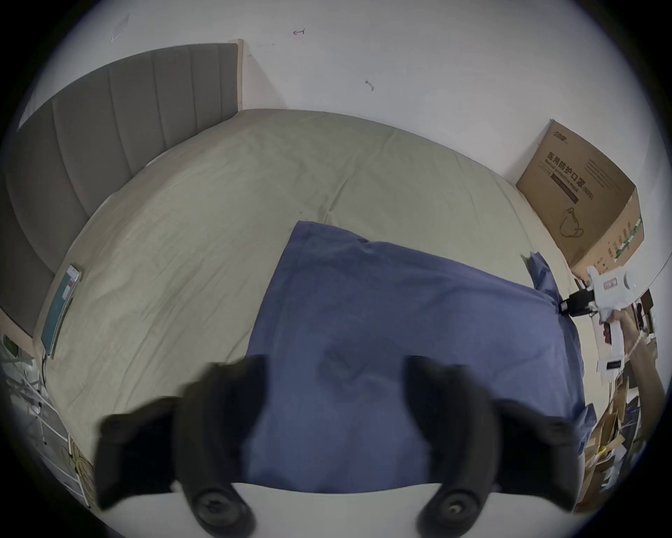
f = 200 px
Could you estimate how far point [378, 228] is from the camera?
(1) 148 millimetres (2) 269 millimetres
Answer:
2
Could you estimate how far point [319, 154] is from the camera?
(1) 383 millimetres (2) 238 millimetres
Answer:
1
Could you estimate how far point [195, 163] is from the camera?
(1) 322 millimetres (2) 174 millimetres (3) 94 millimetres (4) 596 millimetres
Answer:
1
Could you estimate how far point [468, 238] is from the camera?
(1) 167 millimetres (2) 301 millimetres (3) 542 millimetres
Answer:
2
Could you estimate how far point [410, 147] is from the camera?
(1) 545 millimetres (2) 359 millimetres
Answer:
1
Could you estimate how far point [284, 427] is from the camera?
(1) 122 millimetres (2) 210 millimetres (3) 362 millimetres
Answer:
1
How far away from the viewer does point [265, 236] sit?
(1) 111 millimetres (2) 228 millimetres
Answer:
2
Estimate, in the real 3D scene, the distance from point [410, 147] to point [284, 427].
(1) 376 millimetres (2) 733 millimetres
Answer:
2
